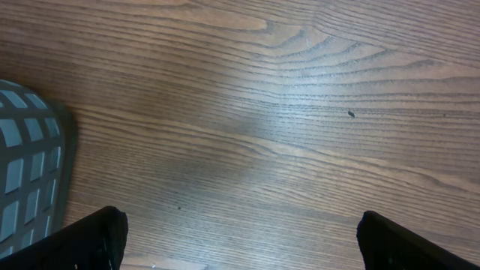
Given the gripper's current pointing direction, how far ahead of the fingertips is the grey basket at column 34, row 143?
The axial distance from the jaws to the grey basket at column 34, row 143 is 0.089 m.
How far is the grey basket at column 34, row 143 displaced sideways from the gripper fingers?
The side offset from the fingertips to the grey basket at column 34, row 143 works out to 0.155 m left.
